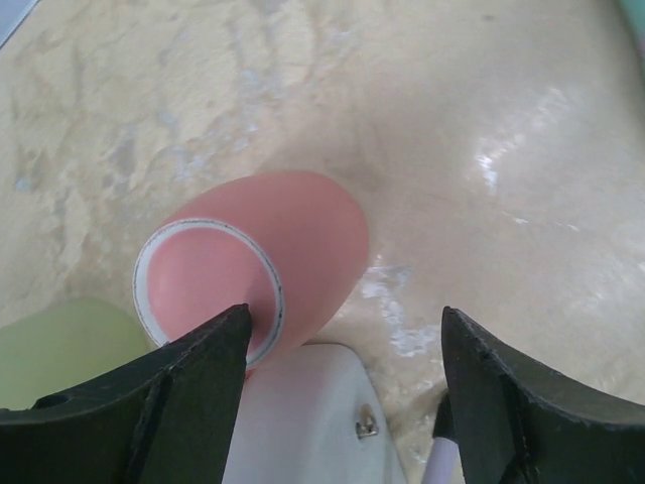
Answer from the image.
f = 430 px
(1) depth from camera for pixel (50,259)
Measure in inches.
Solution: It's 11.6 in away.
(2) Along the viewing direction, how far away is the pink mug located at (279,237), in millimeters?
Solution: Around 146 mm.
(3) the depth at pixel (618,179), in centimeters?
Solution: Around 20.2 cm.
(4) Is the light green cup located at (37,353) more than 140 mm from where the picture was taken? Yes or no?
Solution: yes
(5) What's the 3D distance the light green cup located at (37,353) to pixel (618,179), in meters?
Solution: approx 0.312 m
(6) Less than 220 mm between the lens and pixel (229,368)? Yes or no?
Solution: yes
